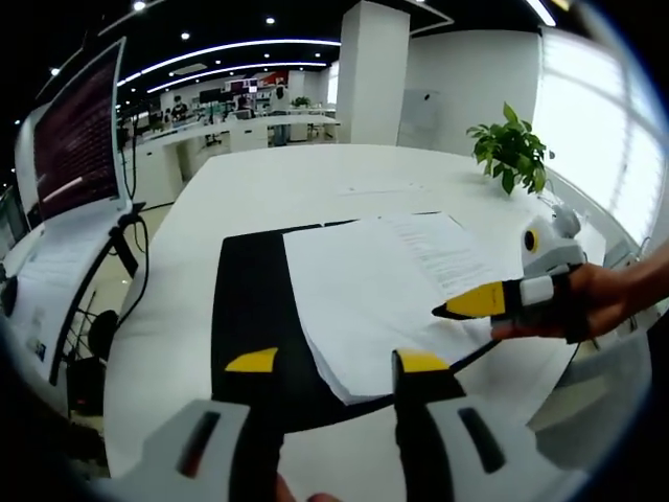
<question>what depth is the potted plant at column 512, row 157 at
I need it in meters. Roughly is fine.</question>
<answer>About 0.58 meters from the camera.</answer>
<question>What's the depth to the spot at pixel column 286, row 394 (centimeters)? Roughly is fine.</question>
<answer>Approximately 18 centimeters.</answer>
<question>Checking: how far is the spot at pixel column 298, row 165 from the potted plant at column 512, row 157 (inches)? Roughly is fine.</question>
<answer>About 32 inches.</answer>
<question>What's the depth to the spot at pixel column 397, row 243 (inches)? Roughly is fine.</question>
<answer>14 inches or so.</answer>
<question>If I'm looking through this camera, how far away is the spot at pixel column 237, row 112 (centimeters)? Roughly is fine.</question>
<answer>About 281 centimeters from the camera.</answer>
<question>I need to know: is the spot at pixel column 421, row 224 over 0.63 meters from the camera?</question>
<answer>No.</answer>
